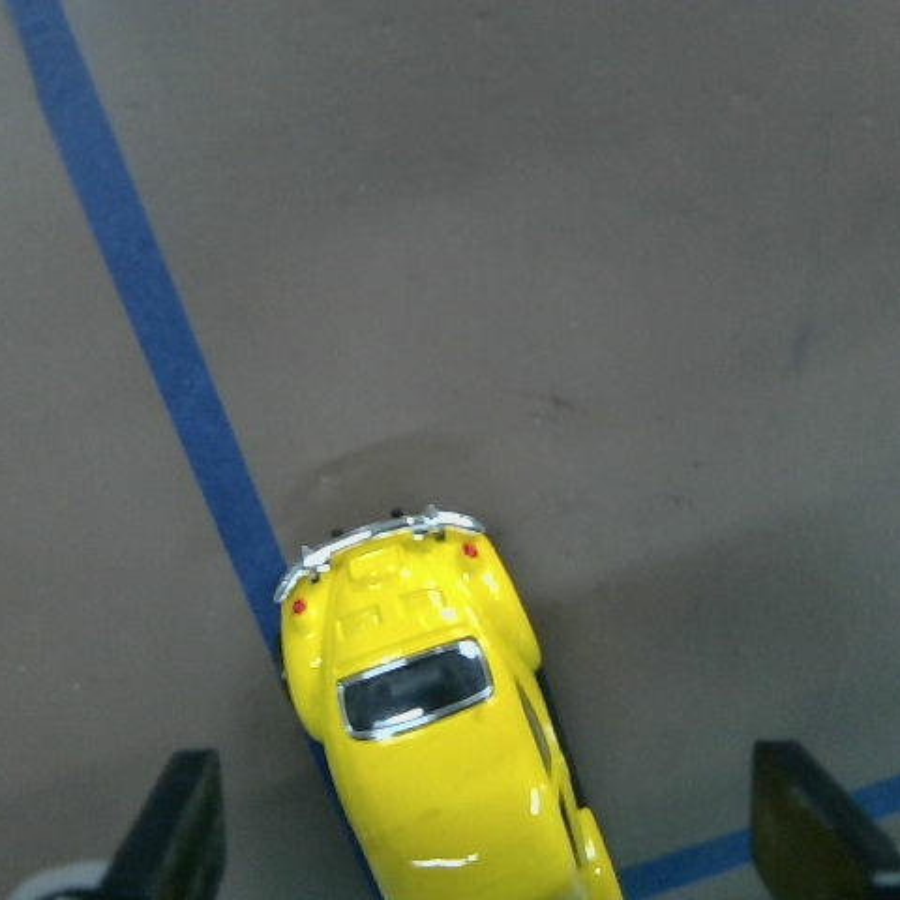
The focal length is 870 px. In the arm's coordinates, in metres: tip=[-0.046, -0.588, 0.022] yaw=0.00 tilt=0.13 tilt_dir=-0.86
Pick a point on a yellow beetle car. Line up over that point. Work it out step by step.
Yellow beetle car: pixel (432, 752)
Where the gripper would land: (480, 763)
Offset right in the image ≈ -0.011 m
Offset up in the image ≈ 0.012 m
Image right, in the arm's axes = (cos(yaw), sin(yaw)) = (cos(0.00), sin(0.00)) = (1.000, 0.000)
Image up, in the arm's axes = (-sin(yaw), cos(yaw)) = (0.000, 1.000)
Move = offset right × image right + offset up × image up = -0.011 × (1.000, 0.000) + 0.012 × (0.000, 1.000) = (-0.011, 0.012) m
Goal = tip + move = (-0.046, -0.588) + (-0.011, 0.012) = (-0.057, -0.576) m
Distance to move = √((-0.011)² + 0.012²) = 0.016 m
Lined up before the move (within 0.02 m)? 0.016 < 0.02, so yes
